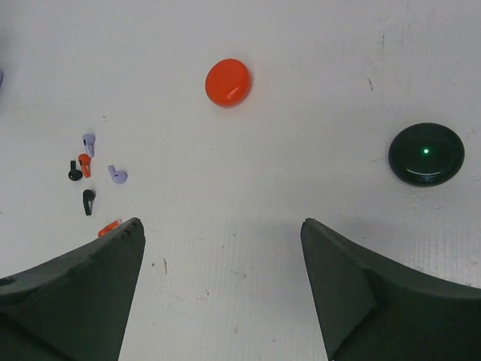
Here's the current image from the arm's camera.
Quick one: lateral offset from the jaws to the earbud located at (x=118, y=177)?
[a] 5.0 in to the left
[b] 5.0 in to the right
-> a
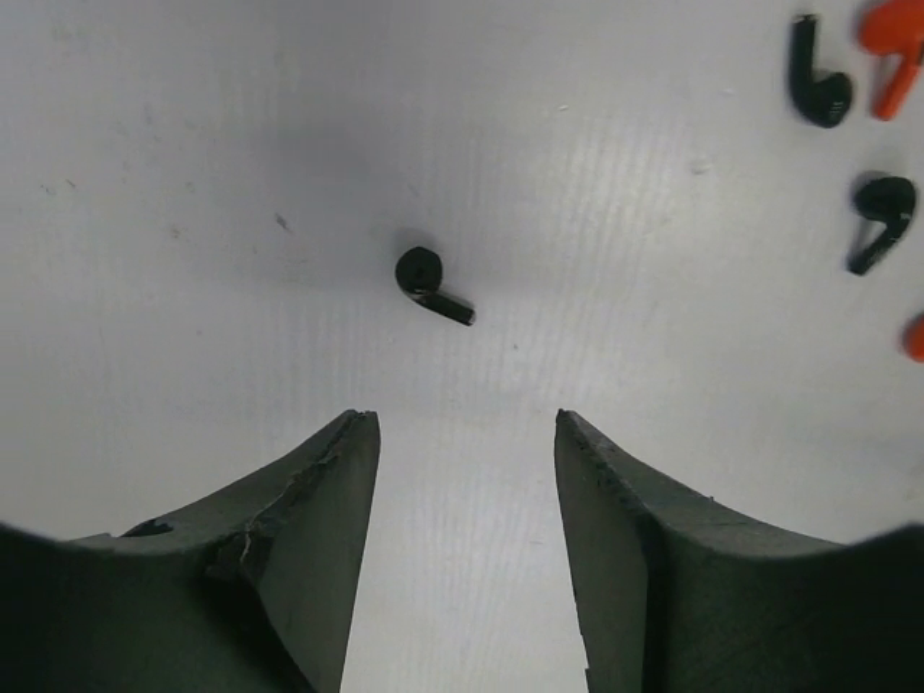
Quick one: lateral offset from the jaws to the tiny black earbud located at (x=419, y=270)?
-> 0.6 in to the left.
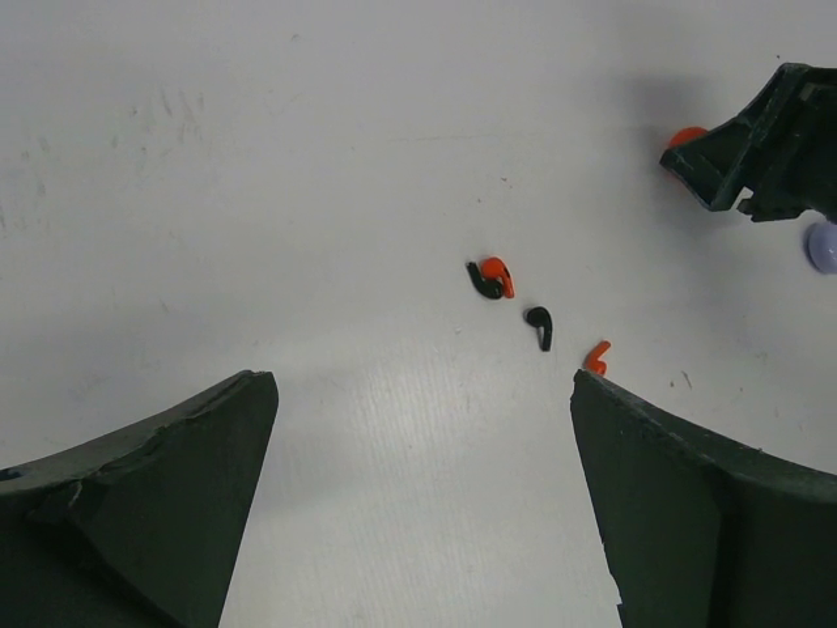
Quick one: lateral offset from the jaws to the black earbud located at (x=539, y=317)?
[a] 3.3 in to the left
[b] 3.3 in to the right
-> b
